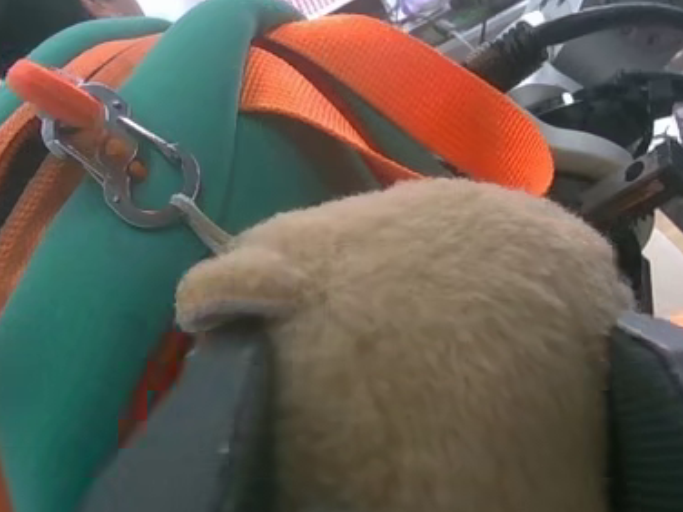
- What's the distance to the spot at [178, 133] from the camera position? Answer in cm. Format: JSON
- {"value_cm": 12.2}
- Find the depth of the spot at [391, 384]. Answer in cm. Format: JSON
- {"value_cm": 8.2}
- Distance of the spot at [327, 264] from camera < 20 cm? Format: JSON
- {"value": true}
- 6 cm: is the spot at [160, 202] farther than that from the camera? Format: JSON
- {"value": true}
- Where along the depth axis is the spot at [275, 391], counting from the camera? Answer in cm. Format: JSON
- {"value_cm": 8.3}
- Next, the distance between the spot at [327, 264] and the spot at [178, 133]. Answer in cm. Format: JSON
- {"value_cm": 5.3}
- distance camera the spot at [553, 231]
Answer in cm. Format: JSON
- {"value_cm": 8.3}
